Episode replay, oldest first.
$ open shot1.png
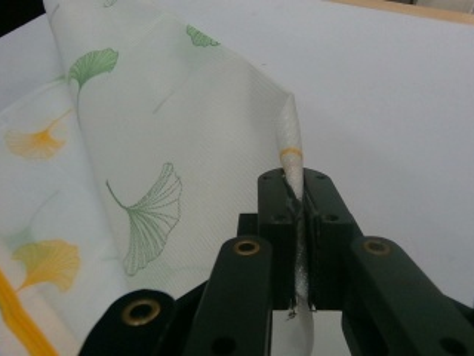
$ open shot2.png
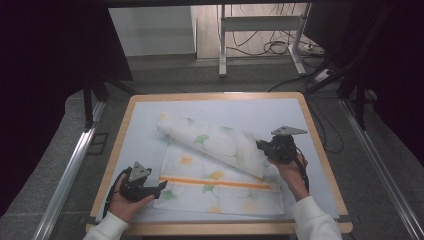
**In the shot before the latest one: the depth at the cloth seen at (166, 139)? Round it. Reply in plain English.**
From the lens, the cloth seen at (166, 139) is about 10 inches away.

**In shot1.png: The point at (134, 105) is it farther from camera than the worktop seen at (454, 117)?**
yes

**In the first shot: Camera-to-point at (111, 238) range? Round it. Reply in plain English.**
The point at (111, 238) appears at a camera distance of 8 inches.

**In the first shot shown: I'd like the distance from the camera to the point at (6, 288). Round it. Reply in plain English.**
Relative to the camera, the point at (6, 288) sits at a depth of 8 inches.

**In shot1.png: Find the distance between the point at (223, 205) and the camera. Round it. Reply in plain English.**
From where the picture was taken, the point at (223, 205) is about 8 inches away.

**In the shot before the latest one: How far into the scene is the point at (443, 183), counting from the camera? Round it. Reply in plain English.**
The point at (443, 183) lies at roughly 7 inches from the camera.

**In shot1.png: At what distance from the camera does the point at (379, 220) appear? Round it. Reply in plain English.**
The depth at the point at (379, 220) is 7 inches.

